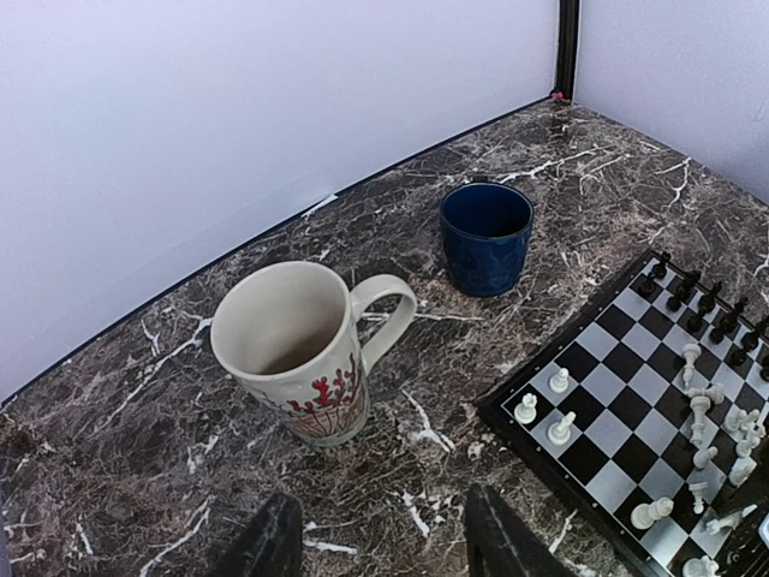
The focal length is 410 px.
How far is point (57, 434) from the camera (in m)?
0.36
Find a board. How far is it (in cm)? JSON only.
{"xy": [629, 451], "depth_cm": 26.3}
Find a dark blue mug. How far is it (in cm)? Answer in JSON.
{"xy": [487, 216], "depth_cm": 41.5}
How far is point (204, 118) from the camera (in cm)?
41.8
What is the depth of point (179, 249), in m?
0.49
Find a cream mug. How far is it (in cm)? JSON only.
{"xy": [284, 333], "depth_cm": 31.2}
